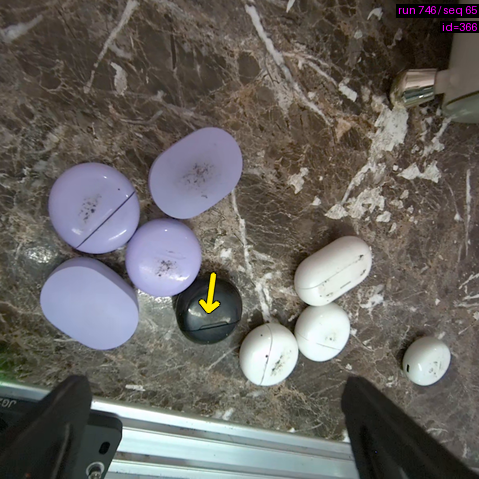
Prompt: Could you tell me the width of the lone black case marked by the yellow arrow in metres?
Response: The physical width of the lone black case marked by the yellow arrow comes out to 0.05 m.

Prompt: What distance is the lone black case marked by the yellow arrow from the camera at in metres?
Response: The distance from the camera to the lone black case marked by the yellow arrow is 0.19 m.

